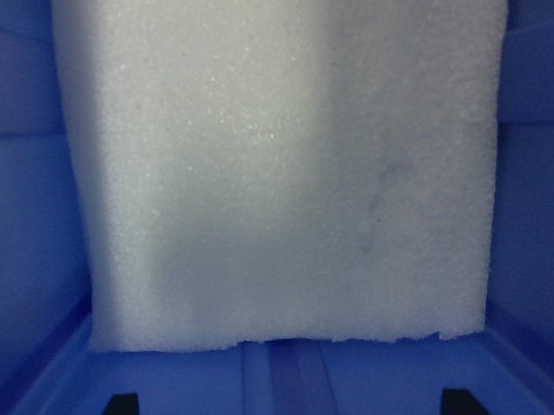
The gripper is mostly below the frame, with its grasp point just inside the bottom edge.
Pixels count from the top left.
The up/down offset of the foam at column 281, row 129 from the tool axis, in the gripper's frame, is 0.091 metres up.
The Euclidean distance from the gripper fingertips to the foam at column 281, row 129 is 0.099 metres.
